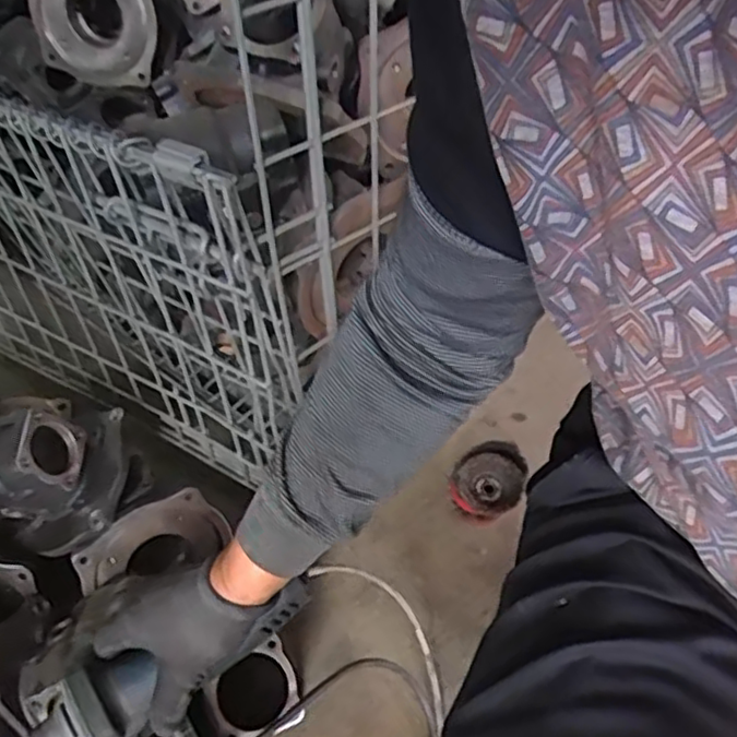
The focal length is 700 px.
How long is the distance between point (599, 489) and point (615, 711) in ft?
0.387

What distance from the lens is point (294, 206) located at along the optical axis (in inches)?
23.88

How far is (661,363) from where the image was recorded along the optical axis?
10.03 inches

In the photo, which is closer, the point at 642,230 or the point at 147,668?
the point at 642,230

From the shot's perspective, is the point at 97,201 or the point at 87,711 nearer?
the point at 87,711

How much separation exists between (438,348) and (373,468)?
0.095m

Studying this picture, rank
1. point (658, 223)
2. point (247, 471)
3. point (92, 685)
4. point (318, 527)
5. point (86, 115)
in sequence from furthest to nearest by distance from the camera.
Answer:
point (86, 115), point (247, 471), point (92, 685), point (318, 527), point (658, 223)

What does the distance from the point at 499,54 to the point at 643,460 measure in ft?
0.699

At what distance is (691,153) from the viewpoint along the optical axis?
20.7 centimetres

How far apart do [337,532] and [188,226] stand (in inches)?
10.12

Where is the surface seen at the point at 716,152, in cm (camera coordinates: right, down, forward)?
(9.9, -6.1, 20.1)

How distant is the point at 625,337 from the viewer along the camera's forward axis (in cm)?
26.6

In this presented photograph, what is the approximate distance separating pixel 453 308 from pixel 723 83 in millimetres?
202

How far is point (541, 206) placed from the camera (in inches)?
9.88

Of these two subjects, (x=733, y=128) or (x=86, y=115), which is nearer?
(x=733, y=128)

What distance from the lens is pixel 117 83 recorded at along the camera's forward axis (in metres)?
0.778

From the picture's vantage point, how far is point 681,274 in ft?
0.758

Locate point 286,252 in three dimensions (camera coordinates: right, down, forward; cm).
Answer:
(-6.7, -9.4, 56.8)

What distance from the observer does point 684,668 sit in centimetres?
31.0

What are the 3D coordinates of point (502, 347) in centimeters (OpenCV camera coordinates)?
(7.9, -1.2, 41.4)

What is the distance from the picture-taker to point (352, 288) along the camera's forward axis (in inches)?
27.03

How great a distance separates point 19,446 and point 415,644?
17.29 inches

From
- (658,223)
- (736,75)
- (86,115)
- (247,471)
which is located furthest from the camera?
(86,115)
